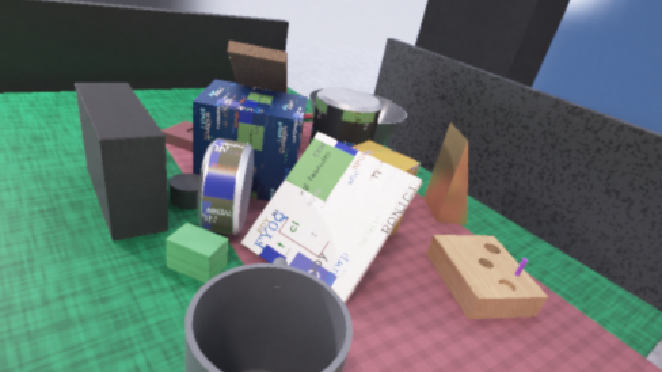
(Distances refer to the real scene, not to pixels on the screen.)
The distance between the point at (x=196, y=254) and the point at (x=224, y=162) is 7.9cm.
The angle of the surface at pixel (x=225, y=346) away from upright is 0°.
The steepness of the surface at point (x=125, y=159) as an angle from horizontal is 90°.
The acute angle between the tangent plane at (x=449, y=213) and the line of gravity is 0°.
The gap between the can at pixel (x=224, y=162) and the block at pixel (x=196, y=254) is 0.7cm.
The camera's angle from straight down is 62°.
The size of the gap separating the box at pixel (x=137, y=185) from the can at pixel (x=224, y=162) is 3.0cm.
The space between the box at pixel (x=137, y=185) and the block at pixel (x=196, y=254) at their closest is 3.2cm.
